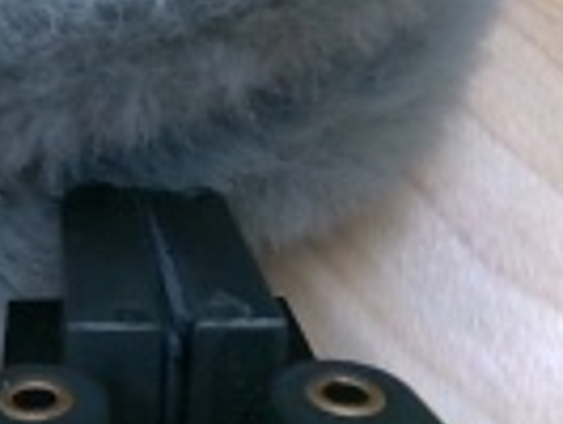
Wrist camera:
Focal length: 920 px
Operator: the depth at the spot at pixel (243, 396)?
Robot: About 3.0 inches
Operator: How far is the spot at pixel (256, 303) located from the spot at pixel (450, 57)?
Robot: About 1.5 inches
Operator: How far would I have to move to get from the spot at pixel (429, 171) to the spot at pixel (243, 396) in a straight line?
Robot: About 2.5 inches
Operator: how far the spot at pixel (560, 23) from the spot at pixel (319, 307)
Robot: About 2.2 inches
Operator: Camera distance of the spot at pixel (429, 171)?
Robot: About 5.1 inches
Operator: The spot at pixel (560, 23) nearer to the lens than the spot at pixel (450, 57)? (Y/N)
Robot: N
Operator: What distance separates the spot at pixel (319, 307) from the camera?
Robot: About 4.8 inches
